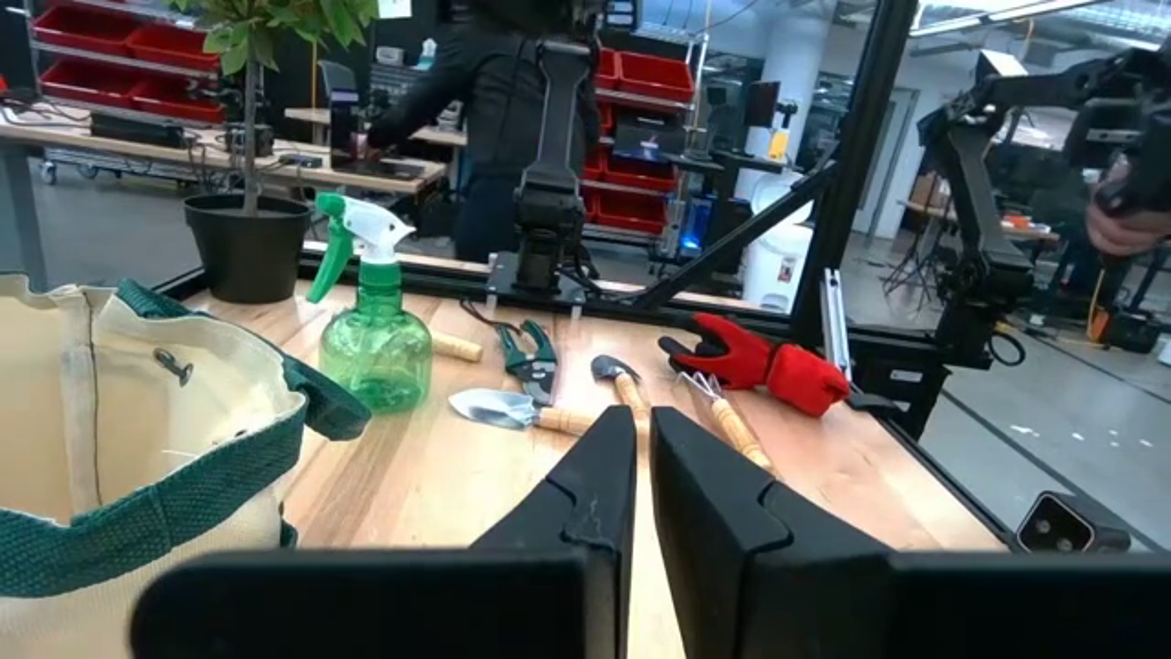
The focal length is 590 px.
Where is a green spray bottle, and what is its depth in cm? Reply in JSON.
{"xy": [376, 339], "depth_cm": 45.3}
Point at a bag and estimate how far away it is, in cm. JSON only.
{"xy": [160, 409], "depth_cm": 25.9}
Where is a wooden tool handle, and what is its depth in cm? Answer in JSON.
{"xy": [568, 421], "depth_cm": 48.2}
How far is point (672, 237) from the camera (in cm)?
474.4
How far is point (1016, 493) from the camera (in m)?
2.342
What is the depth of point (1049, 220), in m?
5.093
